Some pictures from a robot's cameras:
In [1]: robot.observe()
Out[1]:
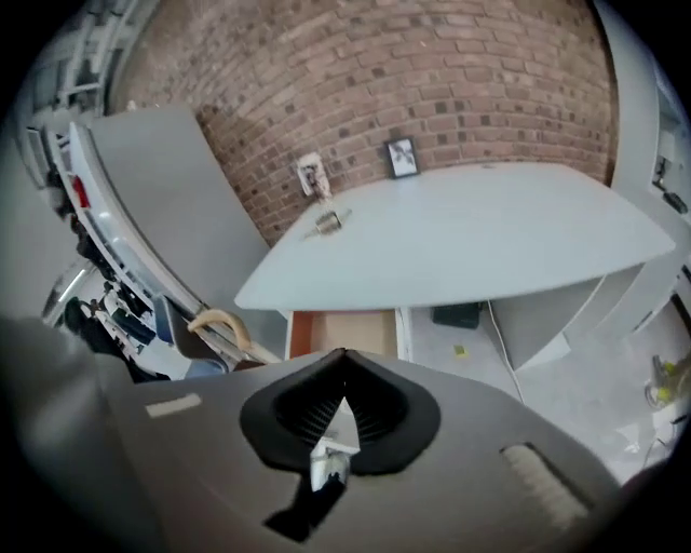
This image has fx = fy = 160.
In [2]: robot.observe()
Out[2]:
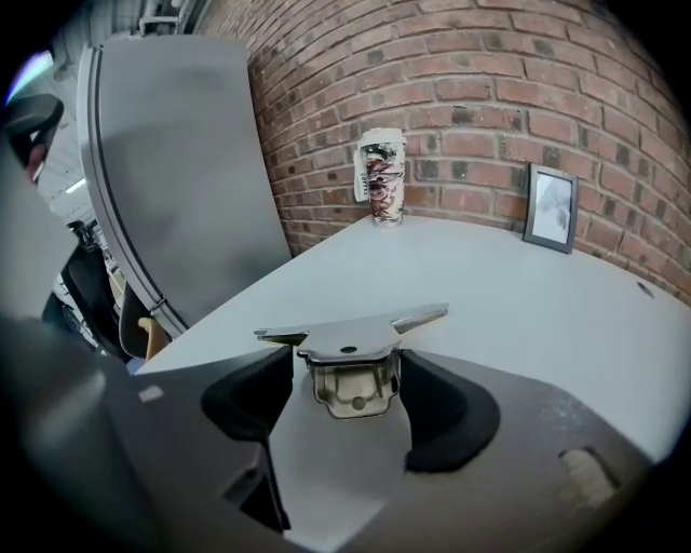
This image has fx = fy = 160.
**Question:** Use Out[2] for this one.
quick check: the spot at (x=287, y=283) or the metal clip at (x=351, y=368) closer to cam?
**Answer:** That's the metal clip at (x=351, y=368).

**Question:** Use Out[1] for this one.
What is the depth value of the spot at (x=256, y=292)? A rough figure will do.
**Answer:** About 12in.

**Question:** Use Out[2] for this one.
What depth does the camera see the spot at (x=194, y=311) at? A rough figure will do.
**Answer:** Close to 16in.

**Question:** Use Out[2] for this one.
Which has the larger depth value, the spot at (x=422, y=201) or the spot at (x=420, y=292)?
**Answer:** The spot at (x=422, y=201), it's more distant.

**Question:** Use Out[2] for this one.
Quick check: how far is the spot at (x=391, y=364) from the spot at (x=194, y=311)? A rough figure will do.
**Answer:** The distance is about 24in.

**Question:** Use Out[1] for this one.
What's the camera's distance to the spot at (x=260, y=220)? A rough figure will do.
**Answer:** The camera is 34in from the spot at (x=260, y=220).

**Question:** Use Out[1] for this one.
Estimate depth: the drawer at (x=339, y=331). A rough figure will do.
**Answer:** 18in, roughly.

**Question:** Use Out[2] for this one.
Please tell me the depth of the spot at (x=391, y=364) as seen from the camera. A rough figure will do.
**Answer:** Its depth is about 3in.

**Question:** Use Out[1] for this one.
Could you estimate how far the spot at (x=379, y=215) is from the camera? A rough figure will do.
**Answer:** Looks like 15in.

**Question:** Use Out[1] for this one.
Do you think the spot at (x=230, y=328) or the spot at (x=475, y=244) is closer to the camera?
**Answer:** It looks like the spot at (x=475, y=244) is nearer.

